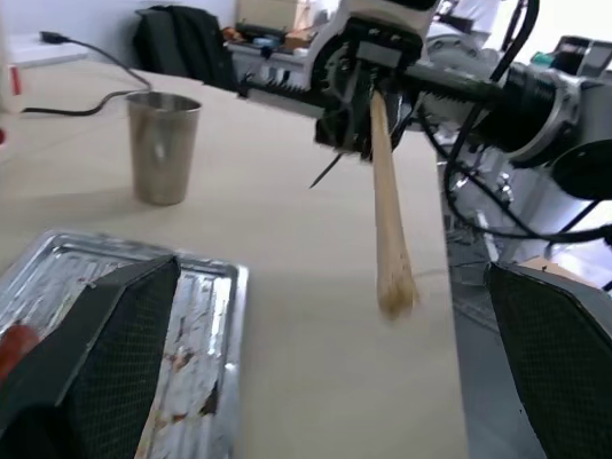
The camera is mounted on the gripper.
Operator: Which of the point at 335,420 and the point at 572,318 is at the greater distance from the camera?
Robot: The point at 335,420.
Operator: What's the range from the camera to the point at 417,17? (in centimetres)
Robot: 21.5 cm.
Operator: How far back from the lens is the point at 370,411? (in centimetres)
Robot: 23.2 cm.
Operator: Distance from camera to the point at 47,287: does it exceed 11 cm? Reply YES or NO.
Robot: YES.
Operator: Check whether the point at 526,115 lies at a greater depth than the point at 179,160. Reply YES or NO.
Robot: NO.
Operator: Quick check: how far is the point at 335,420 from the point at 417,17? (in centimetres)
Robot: 20.0 cm.
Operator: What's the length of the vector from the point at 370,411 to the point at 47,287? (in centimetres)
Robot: 19.7 cm.
